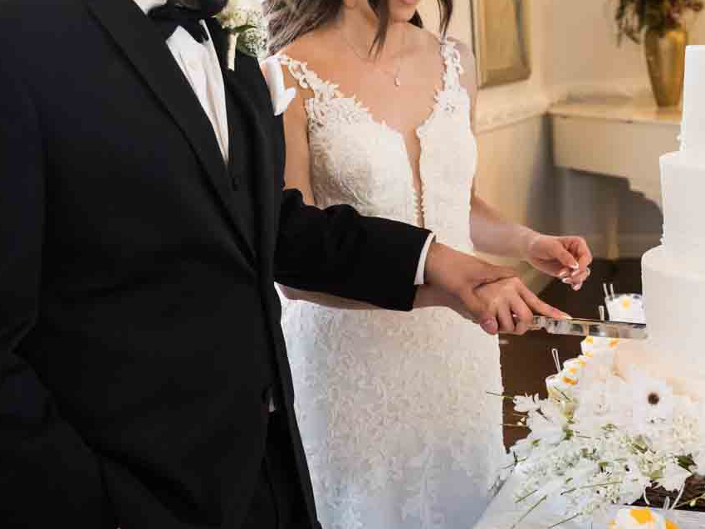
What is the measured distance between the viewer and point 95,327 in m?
1.53

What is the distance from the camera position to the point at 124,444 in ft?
5.12

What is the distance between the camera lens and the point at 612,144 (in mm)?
4575

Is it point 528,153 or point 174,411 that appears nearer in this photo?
point 174,411

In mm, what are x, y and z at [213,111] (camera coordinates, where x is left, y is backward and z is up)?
(197, -1709, 219)

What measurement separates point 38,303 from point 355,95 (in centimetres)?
120

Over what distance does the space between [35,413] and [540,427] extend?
78 cm

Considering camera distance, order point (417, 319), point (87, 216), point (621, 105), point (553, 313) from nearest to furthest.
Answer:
point (87, 216)
point (553, 313)
point (417, 319)
point (621, 105)

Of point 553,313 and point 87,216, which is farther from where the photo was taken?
point 553,313

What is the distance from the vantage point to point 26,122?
4.71 feet

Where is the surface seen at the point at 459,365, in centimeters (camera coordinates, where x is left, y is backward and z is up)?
(-23, -259, -22)

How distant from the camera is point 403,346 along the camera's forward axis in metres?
2.56

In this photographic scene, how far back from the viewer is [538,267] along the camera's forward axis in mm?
2392

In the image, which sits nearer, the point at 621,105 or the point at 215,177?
the point at 215,177

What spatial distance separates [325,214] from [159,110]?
722 mm

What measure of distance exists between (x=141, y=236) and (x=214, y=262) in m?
0.12

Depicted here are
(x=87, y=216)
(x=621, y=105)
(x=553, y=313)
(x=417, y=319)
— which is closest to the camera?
(x=87, y=216)

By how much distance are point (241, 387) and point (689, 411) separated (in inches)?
24.5

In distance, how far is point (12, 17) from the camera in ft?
4.87

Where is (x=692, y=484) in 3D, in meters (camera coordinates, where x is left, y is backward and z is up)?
(-0.59, -2.06, -0.38)

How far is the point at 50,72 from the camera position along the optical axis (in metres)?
1.48

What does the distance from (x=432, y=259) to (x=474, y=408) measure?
51cm

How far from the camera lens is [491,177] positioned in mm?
4815
